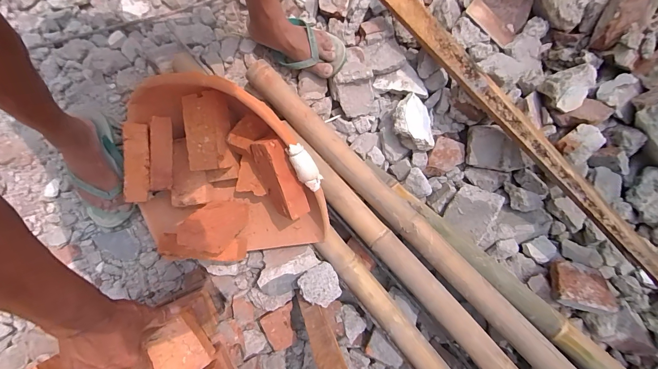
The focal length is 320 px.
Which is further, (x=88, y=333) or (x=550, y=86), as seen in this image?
(x=550, y=86)

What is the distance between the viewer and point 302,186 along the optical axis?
0.613 metres

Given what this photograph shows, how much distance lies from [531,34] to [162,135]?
35.34 inches

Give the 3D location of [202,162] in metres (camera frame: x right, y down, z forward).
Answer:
(-0.256, -0.045, 0.654)

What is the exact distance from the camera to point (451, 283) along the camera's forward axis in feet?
2.237

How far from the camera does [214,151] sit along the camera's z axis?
25.30 inches

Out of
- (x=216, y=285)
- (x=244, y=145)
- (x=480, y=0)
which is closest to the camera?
(x=244, y=145)

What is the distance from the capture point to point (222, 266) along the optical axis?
0.702 meters

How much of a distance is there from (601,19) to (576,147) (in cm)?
30.0

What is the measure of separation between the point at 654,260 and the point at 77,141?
113.9 cm

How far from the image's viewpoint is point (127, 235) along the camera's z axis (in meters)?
0.716

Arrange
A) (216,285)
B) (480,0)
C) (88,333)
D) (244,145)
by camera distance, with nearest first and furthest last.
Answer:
(88,333) → (244,145) → (216,285) → (480,0)

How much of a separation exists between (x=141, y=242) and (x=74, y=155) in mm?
223

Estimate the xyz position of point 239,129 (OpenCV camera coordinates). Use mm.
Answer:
(-185, -114, 667)

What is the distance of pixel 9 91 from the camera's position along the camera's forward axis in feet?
1.587

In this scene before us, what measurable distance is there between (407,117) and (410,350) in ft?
1.618

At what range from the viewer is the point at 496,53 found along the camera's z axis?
79.6cm

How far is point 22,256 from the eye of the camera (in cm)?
26.9

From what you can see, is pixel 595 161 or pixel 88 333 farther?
pixel 595 161

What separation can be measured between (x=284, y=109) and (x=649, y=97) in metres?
0.778

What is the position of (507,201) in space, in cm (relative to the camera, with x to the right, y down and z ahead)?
(41.8, 4.0, 75.5)

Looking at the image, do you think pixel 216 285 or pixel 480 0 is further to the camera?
pixel 480 0

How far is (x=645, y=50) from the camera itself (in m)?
0.688
